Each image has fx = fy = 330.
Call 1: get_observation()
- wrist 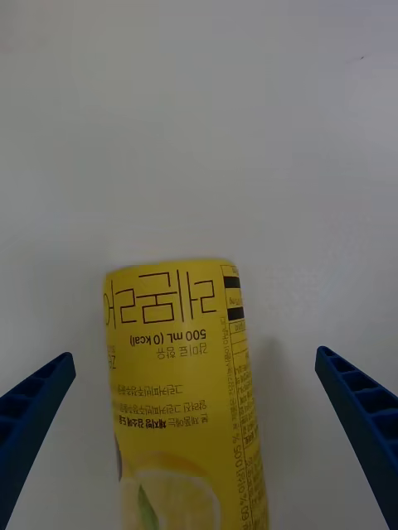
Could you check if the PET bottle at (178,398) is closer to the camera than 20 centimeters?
yes
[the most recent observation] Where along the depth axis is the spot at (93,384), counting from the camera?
roughly 18.3 centimeters
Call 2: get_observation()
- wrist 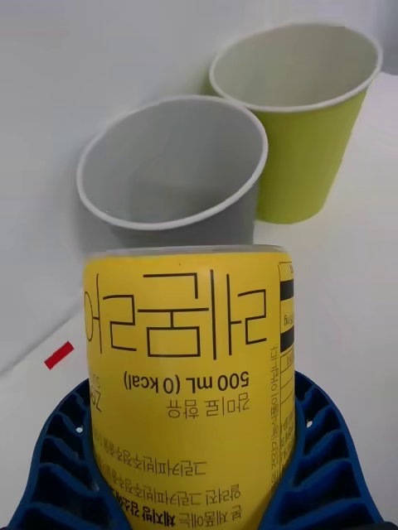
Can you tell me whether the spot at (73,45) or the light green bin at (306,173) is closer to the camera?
the spot at (73,45)
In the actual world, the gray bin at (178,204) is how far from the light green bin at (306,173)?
roughly 20.2 centimeters
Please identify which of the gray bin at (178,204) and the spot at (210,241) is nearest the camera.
the spot at (210,241)
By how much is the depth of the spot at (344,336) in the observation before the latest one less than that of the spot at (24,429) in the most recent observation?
26.6 centimeters
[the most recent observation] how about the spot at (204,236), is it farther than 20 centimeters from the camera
yes
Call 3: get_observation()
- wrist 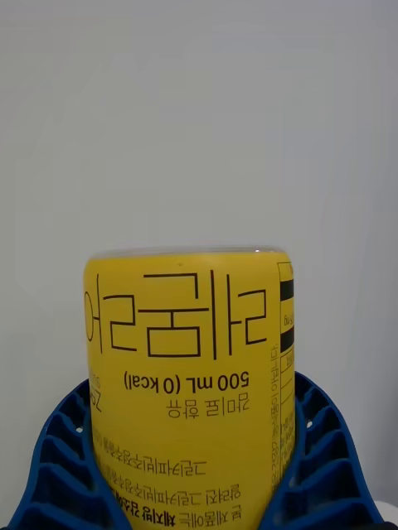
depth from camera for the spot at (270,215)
roughly 33.3 centimeters
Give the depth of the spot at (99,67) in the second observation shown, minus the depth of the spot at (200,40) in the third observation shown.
6.2 centimeters
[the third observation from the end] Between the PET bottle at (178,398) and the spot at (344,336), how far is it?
roughly 9.9 centimeters
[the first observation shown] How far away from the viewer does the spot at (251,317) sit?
roughly 17.9 centimeters
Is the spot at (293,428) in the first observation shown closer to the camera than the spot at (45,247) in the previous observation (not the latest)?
yes
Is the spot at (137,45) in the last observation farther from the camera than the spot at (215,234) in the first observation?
yes
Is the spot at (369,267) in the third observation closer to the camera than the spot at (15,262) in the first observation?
no
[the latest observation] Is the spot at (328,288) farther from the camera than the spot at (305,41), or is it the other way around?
the spot at (328,288)
